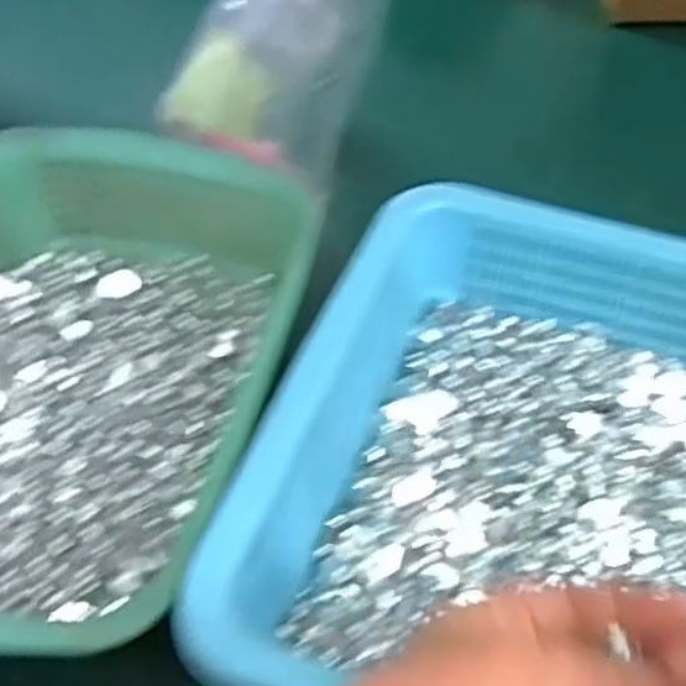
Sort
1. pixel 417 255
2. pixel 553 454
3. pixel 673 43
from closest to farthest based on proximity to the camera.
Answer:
1. pixel 553 454
2. pixel 417 255
3. pixel 673 43

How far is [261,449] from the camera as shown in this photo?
1.128 feet

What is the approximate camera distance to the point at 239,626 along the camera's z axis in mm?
301

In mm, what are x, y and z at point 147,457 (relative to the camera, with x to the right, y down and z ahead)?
(-101, 62, 431)

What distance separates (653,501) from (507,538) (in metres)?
0.09

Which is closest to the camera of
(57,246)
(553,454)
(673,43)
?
(553,454)

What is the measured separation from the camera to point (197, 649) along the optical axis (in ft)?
0.96

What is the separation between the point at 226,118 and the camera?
593 mm

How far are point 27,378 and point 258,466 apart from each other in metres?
0.19

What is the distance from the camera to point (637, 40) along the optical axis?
769 millimetres

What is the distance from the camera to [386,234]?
0.43 m

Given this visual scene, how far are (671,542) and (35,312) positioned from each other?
0.39 metres

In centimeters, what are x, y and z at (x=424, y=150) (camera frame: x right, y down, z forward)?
(8.5, -18.7, 81.5)

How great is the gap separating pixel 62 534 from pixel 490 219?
27.6 centimetres

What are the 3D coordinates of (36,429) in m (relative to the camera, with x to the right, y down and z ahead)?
(-0.160, 0.049, 0.445)

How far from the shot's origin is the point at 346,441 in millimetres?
402

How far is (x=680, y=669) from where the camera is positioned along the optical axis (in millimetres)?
193

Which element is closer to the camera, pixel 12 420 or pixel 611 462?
pixel 611 462

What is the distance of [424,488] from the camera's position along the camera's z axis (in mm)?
394

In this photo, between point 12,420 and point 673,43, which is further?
point 673,43

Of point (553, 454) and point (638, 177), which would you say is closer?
point (553, 454)

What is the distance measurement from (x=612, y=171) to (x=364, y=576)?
1.959 feet

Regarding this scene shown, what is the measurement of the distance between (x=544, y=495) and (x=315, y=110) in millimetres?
311
